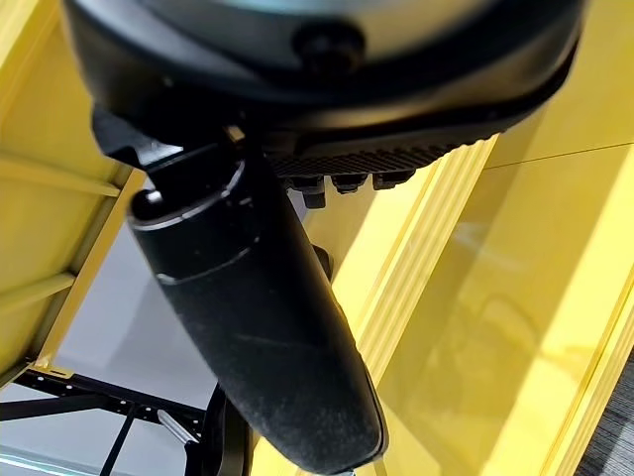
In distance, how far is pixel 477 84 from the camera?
0.212ft

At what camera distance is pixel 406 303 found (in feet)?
1.065

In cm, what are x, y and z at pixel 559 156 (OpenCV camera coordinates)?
(47.0, -17.6, 57.1)

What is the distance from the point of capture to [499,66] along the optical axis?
2.41 inches

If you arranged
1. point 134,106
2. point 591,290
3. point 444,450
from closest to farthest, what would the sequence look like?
point 134,106 → point 591,290 → point 444,450

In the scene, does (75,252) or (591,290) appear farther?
(75,252)

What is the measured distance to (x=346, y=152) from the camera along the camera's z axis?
8.4 centimetres

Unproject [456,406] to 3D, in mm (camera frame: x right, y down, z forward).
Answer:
(258, 288, 544)

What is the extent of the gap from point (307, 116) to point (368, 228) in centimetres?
33.7

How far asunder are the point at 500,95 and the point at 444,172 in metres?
0.273

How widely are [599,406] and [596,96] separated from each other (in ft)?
1.759

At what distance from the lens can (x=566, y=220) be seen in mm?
511

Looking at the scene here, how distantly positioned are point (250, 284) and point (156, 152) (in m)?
0.039

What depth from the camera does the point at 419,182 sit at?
0.332 meters

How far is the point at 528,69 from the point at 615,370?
542 millimetres

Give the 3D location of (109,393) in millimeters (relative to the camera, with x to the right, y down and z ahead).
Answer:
(-444, 314, 647)

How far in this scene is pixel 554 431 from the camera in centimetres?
40.8

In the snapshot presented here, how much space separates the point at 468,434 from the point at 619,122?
584 millimetres

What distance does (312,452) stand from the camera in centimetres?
8.5

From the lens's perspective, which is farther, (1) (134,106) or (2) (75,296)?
(2) (75,296)

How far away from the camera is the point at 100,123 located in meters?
0.071

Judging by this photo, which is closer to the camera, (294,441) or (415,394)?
(294,441)

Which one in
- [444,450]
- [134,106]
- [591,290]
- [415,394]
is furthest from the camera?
[415,394]
